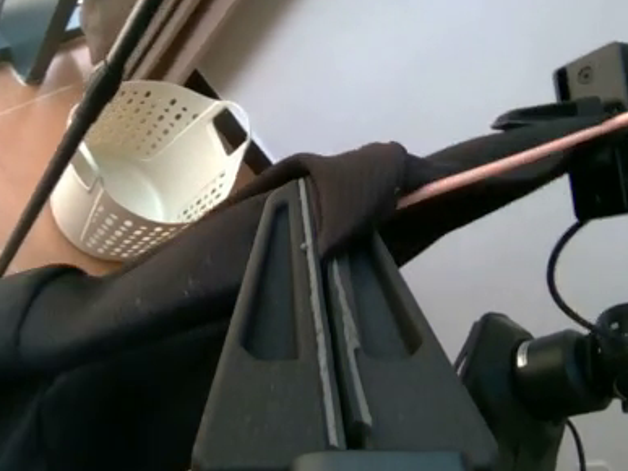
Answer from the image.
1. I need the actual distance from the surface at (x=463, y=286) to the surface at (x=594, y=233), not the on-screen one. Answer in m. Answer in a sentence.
Measured in 3D, the distance from the surface at (x=463, y=286) to the surface at (x=594, y=233) is 0.39 metres.
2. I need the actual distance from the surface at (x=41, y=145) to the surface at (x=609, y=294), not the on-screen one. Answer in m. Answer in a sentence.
Measured in 3D, the distance from the surface at (x=41, y=145) to the surface at (x=609, y=294) is 1.49 metres.
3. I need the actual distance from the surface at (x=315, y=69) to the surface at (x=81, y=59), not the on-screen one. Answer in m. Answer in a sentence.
Measured in 3D, the distance from the surface at (x=315, y=69) to the surface at (x=81, y=59) is 0.69 metres.
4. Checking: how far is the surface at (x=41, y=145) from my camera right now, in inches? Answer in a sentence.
Seen from the camera, the surface at (x=41, y=145) lies at a depth of 51 inches.
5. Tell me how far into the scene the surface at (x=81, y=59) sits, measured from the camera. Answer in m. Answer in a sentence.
The camera sees the surface at (x=81, y=59) at a depth of 1.49 metres.
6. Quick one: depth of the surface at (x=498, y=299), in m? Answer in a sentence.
Looking through the camera, the surface at (x=498, y=299) is about 1.55 metres away.
